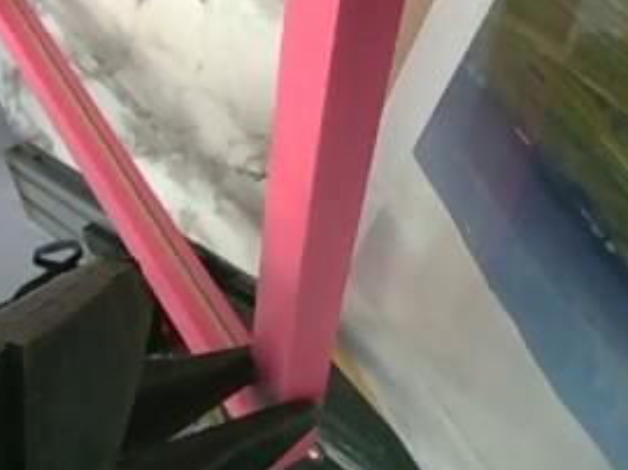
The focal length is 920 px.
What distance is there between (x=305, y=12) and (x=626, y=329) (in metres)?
0.118

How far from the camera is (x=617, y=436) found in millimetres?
260

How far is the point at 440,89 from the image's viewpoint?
26.1 centimetres

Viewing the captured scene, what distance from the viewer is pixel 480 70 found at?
0.792 feet

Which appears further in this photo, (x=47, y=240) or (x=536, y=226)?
(x=47, y=240)

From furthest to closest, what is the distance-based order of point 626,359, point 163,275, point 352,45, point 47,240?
point 47,240 → point 163,275 → point 626,359 → point 352,45

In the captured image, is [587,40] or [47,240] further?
[47,240]

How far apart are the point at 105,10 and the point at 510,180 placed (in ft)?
0.987

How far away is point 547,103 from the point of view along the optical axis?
224mm

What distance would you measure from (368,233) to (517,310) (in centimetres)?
7.6

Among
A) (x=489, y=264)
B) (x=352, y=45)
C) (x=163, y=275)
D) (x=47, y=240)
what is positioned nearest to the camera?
(x=352, y=45)

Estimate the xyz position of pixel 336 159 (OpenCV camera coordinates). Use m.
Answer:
(0.006, -0.019, 0.234)

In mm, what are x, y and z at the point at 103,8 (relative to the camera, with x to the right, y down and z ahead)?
(-109, -119, 485)

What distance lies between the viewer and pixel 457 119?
0.854 feet

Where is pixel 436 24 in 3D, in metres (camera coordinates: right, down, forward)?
(0.034, -0.059, 0.249)

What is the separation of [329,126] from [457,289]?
0.326ft

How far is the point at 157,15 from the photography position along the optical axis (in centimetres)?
43.0

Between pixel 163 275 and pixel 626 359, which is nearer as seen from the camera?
pixel 626 359

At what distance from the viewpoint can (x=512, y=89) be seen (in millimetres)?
233

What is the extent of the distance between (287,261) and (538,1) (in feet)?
0.352

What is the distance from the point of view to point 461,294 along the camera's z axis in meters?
0.299

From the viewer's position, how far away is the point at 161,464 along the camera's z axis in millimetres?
281

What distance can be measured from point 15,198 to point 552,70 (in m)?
0.722
